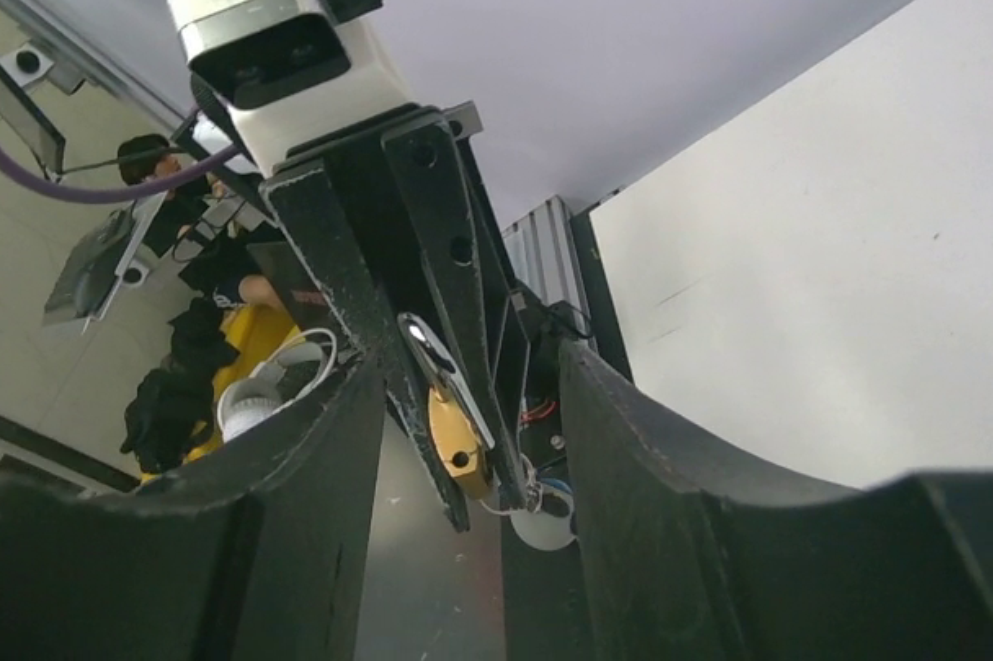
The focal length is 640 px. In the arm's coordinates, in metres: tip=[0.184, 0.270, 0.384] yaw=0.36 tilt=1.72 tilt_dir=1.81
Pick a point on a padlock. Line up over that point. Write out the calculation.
Padlock: pixel (456, 448)
Spot straight below the gripper: below the picture
Gap right in the picture ≈ -0.036 m
Gap up in the picture ≈ 0.010 m
Picture right, in the arm's axes = (cos(yaw), sin(yaw)) = (cos(0.36), sin(0.36)) = (0.936, 0.352)
Picture up, in the arm's axes = (-sin(yaw), cos(yaw)) = (-0.352, 0.936)
Move = gap right * picture right + gap up * picture up = -0.036 * (0.936, 0.352) + 0.010 * (-0.352, 0.936) = (-0.037, -0.003) m
Goal = tip + move = (0.184, 0.270) + (-0.037, -0.003) = (0.147, 0.267) m
Length of the move = sqrt((-0.037)^2 + (-0.003)^2) = 0.037 m
Already lined up (within 0.02 m)? 0.037 >= 0.02, so no
